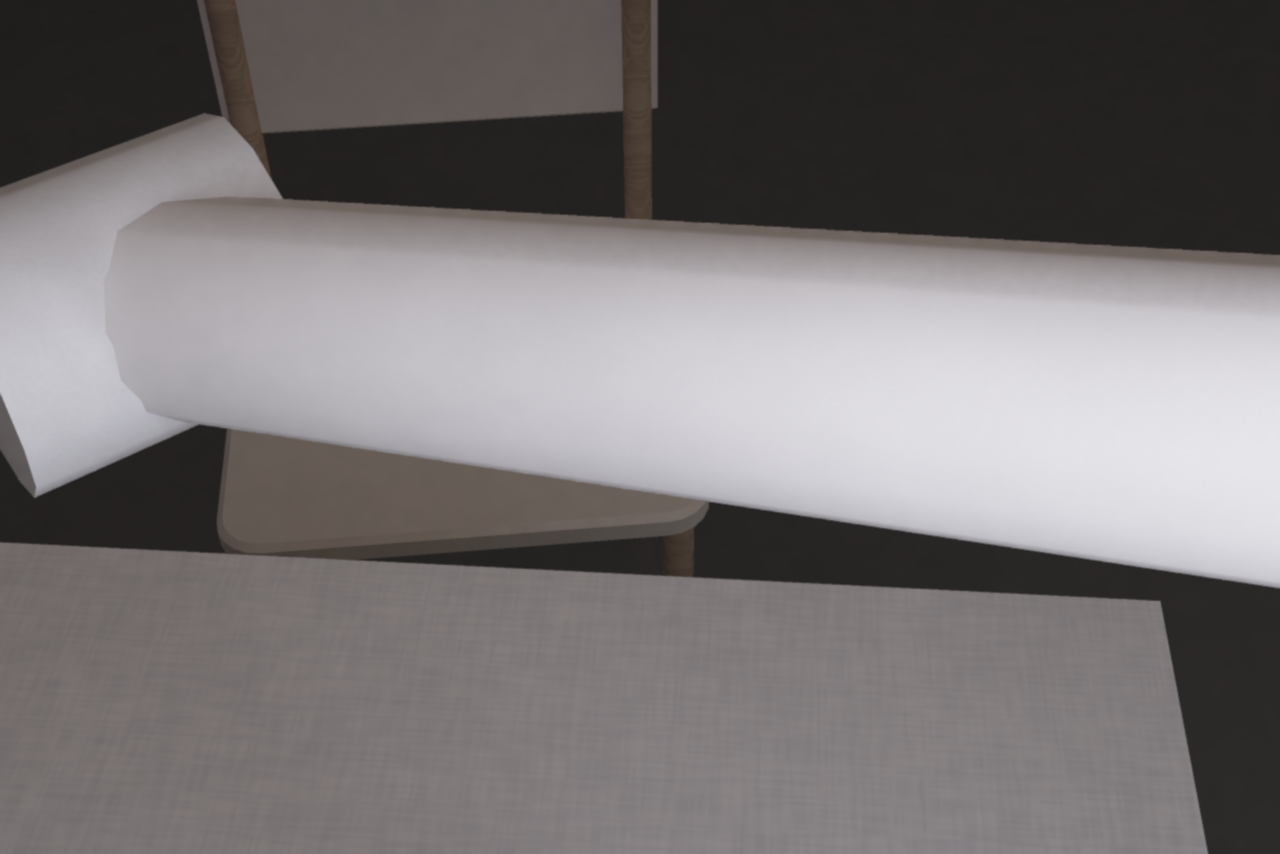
(1) what is distance of the spot at pixel <776, 517> to the camera
Solution: 2.097 metres
(2) How far is the spot at pixel <843, 474> from me, looking through this camera?
Solution: 0.295 metres
(3) What's the range from the camera to the spot at pixel <794, 394>?
Solution: 0.295 metres
(4) With the spot at pixel <1042, 427> as zero, what's the depth of the spot at pixel <1252, 699>?
Solution: 1.622 metres
(5) Can you tell how far the spot at pixel <411, 345> is from the camera?
Solution: 0.338 metres
(6) How much distance separates the camera from the spot at pixel <755, 774>?
Solution: 0.903 metres
